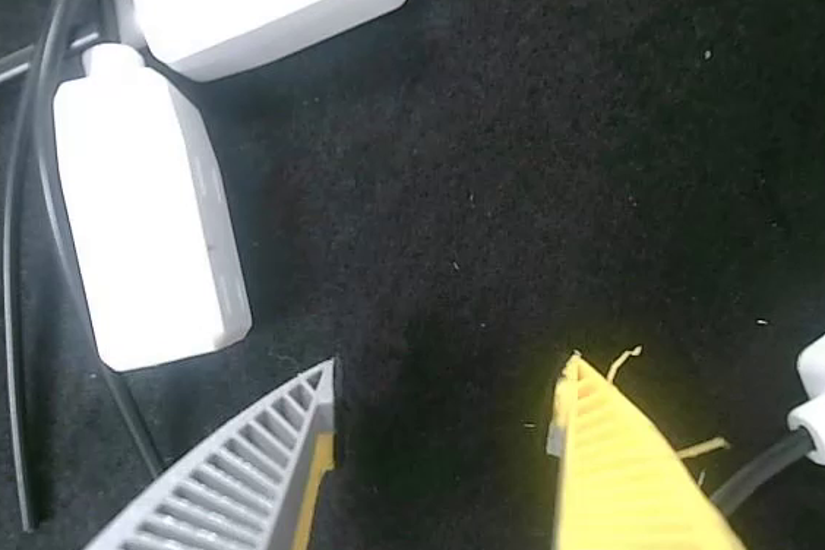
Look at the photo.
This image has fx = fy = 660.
Query: The long white block — how long is it? Roughly is fine.
Result: 2 inches
Query: how wide would u say the long white block is
Roughly is fine.
Result: 1 inch
Query: Tell me the distance from the viewpoint to the long white block. Roughly is fine.
Result: 4 inches
